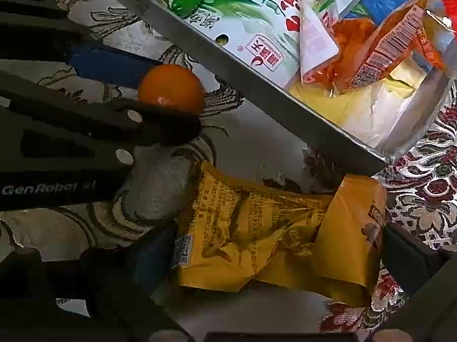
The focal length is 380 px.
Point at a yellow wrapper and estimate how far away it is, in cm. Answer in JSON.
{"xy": [241, 231], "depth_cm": 12.7}
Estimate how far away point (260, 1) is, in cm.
22.0
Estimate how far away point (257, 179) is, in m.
0.20
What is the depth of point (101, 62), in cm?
16.9
